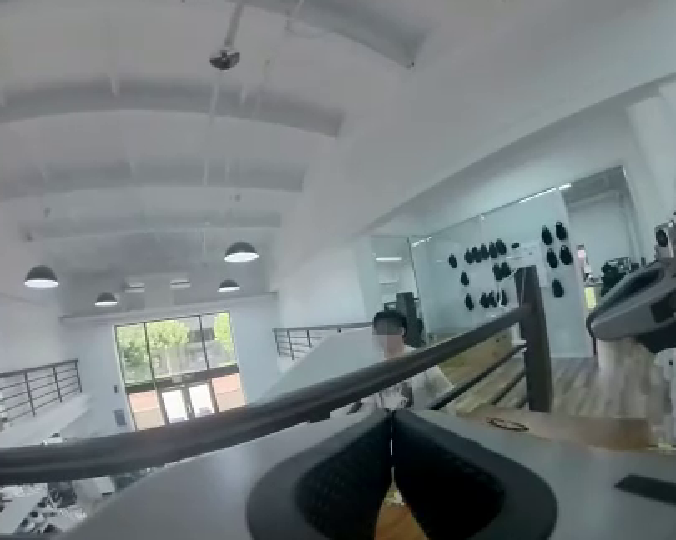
estimated depth of pixel (x=277, y=107) = 9.8 feet
estimated depth of pixel (x=314, y=119) = 10.6 feet
estimated depth of pixel (x=461, y=104) = 5.9 feet
estimated depth of pixel (x=529, y=217) = 9.5 feet
estimated depth of pixel (x=331, y=180) = 12.3 feet
estimated depth of pixel (x=353, y=85) = 8.9 feet
real distance pixel (x=501, y=234) to pixel (x=277, y=107) = 11.8 feet
